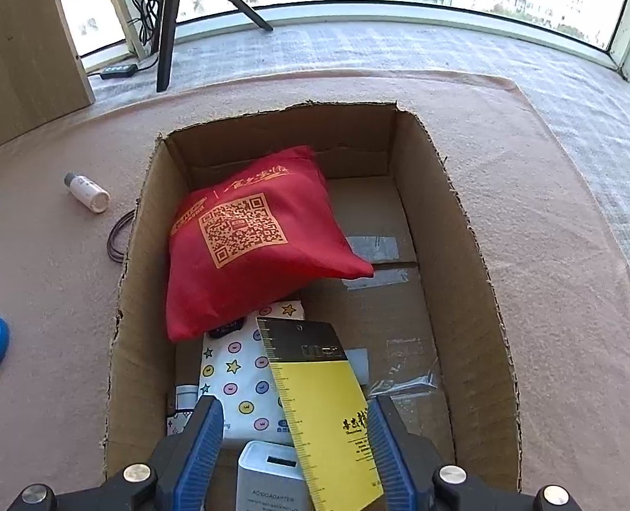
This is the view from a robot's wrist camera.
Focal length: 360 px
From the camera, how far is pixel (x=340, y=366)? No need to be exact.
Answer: 166 millimeters
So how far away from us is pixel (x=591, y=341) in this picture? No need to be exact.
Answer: 197 millimeters
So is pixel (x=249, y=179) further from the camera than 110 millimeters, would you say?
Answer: yep
